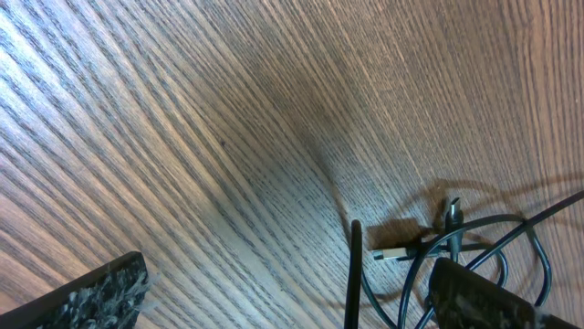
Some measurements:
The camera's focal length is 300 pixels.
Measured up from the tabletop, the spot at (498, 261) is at 0 millimeters.
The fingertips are 39 millimeters off the tabletop.
